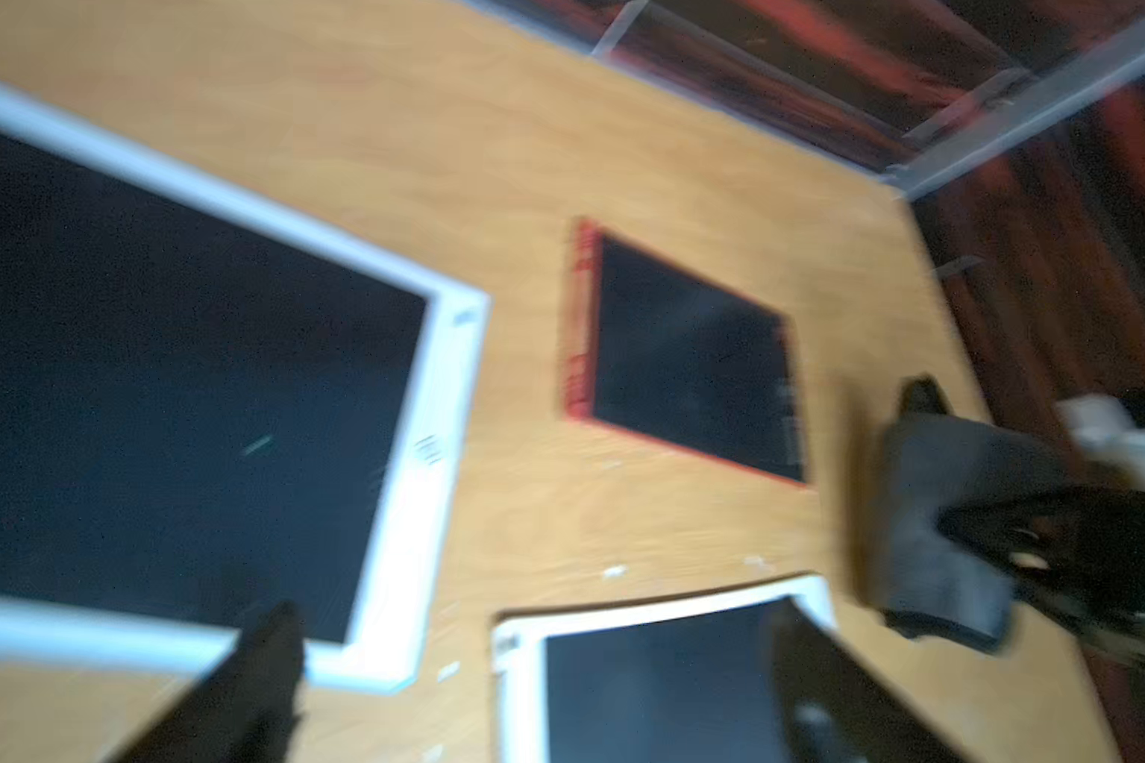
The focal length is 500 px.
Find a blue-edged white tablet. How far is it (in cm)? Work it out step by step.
Pixel: (101, 365)
Endpoints: (100, 669), (145, 148)
Size in the image = sqrt((145 - 100)^2 + (669 - 148)^2) = 523 px
True size ≈ 21.3 cm
Depth = focal length * true size / size in the image = 500 * 21.3 / 523 = 20.4 cm
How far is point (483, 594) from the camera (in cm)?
25.1
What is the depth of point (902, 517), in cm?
34.7
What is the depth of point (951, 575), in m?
0.321
